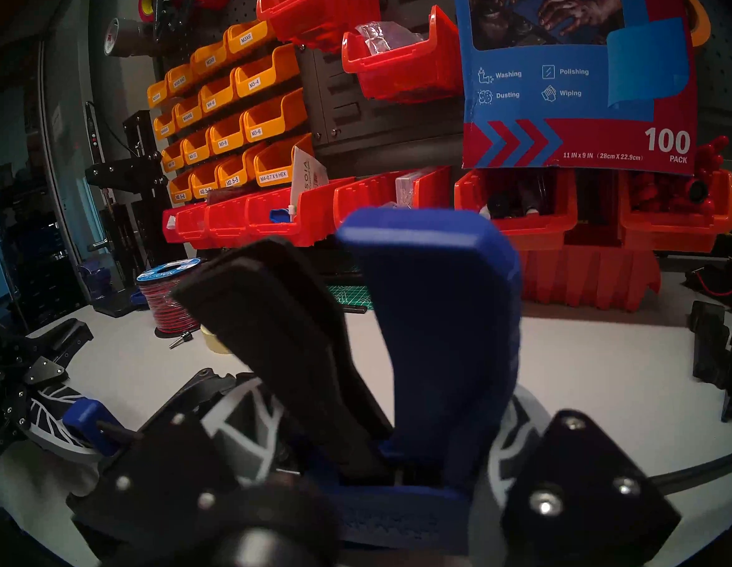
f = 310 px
### Is the surface at <422, 143> more than 30 cm from where the picture was taken?
Options: Yes | No
Yes

### Estimate how far the surface at <422, 143> lies from the surface at <330, 415> in the physical scene.
Options: 45.5 cm | 63.8 cm
45.5 cm

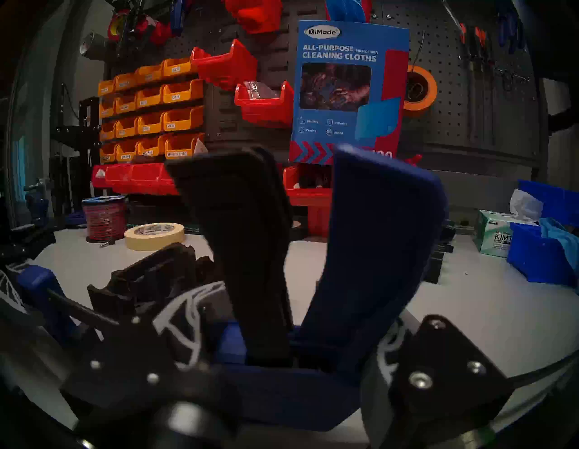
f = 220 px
### Is the surface at <131, 99> more than 100 cm from where the picture was taken?
Options: Yes | No
No

### Estimate how far the surface at <225, 205> lies from the surface at <455, 171> in the physical scene.
Options: 84.0 cm | 166.9 cm | 118.4 cm | 59.6 cm
59.6 cm

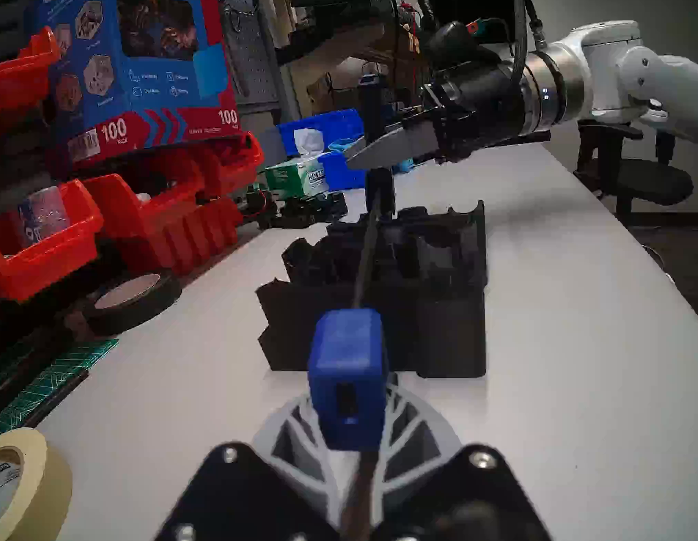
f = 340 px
### Is the surface at <619, 148> more than 50 cm from where the picture was taken?
Options: No | Yes
Yes

### Estimate how far the surface at <142, 141> lies from the surface at <301, 66> in the physical scene.
Options: 99.0 cm | 46.8 cm
99.0 cm

